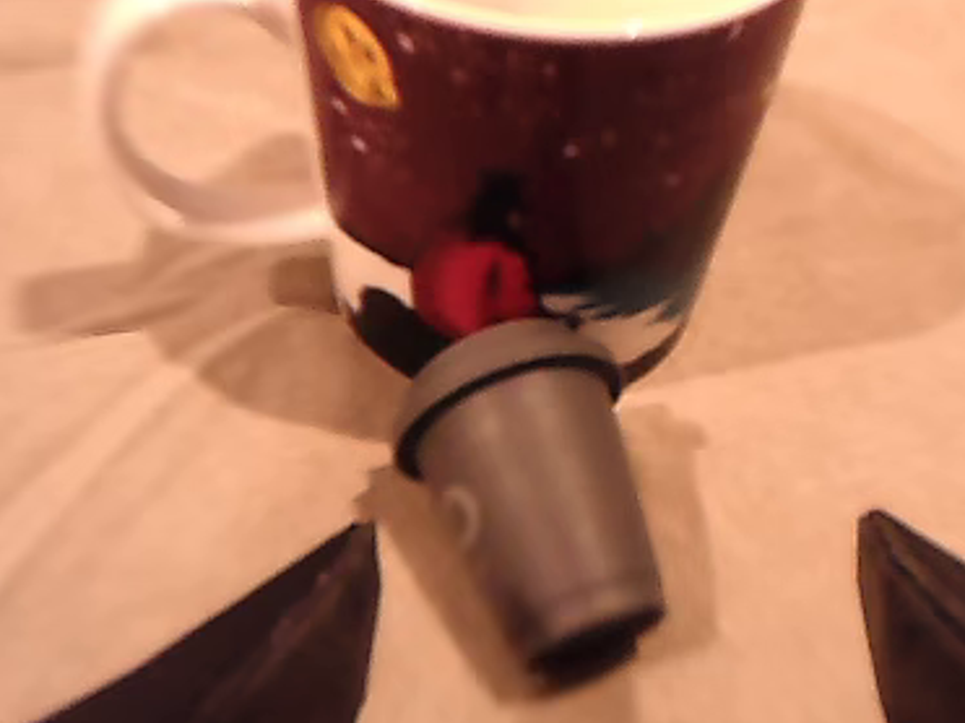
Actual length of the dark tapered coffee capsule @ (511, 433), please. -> 5 centimeters.
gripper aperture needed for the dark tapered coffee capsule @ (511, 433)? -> 3 centimeters.
